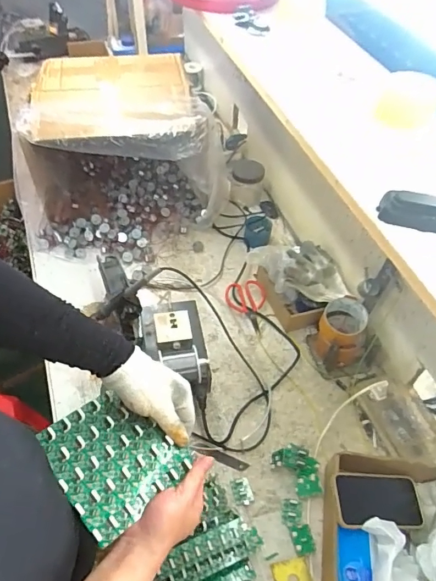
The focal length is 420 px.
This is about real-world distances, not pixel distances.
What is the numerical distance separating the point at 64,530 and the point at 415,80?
0.749 meters

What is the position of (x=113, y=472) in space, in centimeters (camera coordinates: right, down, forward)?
(-11.5, 20.3, 44.4)

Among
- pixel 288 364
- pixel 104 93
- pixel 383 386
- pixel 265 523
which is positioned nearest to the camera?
pixel 265 523

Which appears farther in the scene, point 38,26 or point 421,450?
point 38,26

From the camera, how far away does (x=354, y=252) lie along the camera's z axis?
827mm

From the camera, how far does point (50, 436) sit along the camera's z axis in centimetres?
46.1

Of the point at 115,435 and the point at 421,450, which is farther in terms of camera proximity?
the point at 421,450

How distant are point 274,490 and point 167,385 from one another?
33.2cm

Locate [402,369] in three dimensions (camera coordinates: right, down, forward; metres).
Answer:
(0.332, 0.146, 0.756)

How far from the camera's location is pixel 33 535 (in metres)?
0.351

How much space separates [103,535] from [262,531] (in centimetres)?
30.9

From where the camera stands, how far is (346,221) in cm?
82.7

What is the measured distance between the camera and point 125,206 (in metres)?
1.036

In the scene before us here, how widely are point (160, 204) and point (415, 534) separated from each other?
0.861m

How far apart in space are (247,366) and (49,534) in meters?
0.491

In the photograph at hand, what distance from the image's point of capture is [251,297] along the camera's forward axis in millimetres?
907

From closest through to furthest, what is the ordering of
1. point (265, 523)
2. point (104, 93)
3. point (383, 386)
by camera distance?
point (265, 523) → point (383, 386) → point (104, 93)

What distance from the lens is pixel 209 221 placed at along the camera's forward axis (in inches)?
41.48

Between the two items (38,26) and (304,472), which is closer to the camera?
(304,472)

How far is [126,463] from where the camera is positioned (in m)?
0.452

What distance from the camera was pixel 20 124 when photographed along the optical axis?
0.832 meters

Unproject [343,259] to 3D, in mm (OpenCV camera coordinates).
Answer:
(253, -57, 867)

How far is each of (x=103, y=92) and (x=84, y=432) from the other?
74.2 centimetres
